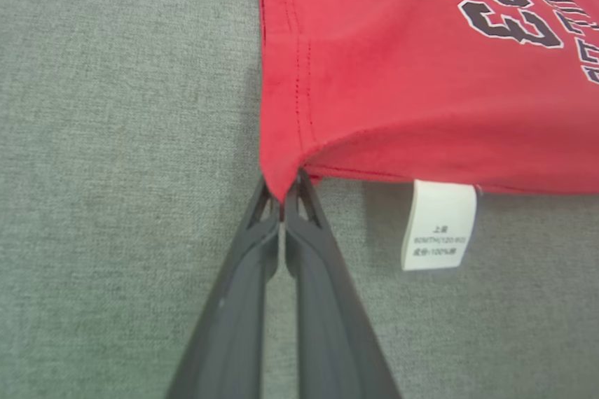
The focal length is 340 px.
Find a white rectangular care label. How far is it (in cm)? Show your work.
Location: (436, 224)
Edge pixels: (431, 269), (447, 184)
Apparent size = √((447 - 431)² + (269 - 184)²) = 86 px
Real size ≈ 3.2 cm
Distance = focal length × real size / apparent size = 340 × 3.2 / 86 = 12.7 cm
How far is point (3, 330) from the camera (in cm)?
9.9
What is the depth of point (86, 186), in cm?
12.1
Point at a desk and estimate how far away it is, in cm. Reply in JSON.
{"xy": [4, 147], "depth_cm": 12.0}
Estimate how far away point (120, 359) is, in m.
0.10
